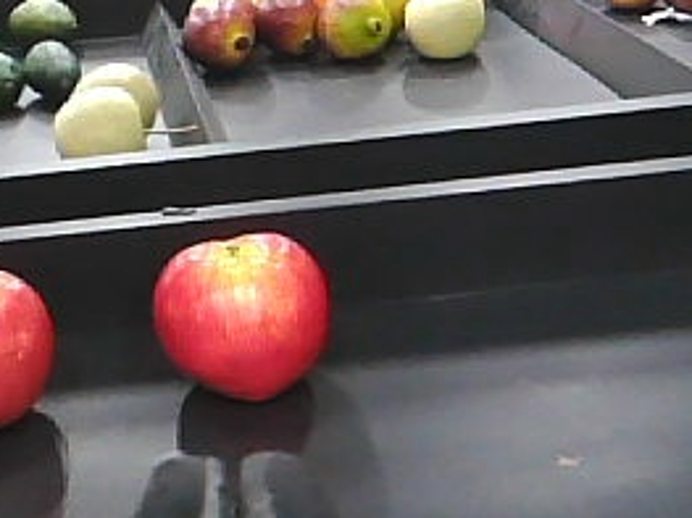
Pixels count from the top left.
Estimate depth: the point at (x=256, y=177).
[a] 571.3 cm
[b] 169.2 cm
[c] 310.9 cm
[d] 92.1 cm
d
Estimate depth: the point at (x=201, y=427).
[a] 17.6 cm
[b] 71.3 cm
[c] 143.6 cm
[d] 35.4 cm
b
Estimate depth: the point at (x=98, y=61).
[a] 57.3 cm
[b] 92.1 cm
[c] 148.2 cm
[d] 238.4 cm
c
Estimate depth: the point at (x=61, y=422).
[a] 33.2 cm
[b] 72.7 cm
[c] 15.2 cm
b
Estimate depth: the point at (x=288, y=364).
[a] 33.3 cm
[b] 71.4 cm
b
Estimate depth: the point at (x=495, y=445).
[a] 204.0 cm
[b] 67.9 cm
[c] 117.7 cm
b
